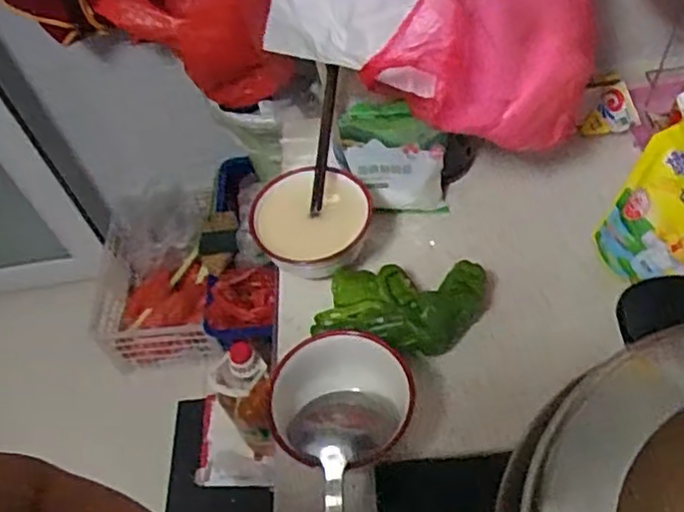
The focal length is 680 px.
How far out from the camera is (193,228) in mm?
1637

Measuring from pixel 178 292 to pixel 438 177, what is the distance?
3.598 feet

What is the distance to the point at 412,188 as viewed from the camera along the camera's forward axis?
78.4 cm

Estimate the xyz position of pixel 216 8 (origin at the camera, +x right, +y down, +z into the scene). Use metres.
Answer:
(-0.197, -0.391, 1.097)

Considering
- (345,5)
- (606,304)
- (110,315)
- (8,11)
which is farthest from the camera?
(110,315)

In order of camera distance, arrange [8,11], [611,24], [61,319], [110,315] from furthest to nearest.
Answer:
[61,319] → [110,315] → [8,11] → [611,24]

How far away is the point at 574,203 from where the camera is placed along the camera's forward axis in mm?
783

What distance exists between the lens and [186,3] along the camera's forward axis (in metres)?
1.107

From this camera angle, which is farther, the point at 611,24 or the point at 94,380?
the point at 94,380

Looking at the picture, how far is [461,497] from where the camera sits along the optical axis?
0.625 metres

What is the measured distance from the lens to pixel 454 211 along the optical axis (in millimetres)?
819

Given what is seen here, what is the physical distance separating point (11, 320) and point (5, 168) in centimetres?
43.9

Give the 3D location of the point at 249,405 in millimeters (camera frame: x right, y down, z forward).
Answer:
(-193, 315, 1458)

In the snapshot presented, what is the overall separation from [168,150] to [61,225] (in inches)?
13.08

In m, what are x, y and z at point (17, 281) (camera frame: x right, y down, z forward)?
(-0.808, 0.065, 1.768)

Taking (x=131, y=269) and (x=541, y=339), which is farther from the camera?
(x=131, y=269)

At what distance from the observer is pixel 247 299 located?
4.562 feet

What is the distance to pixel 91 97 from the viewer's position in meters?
1.475

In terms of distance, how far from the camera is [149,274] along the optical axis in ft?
5.665

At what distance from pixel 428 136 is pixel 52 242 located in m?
1.234

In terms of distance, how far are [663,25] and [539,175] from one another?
216 mm

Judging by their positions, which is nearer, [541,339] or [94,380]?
[541,339]

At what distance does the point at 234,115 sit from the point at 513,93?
2.471ft
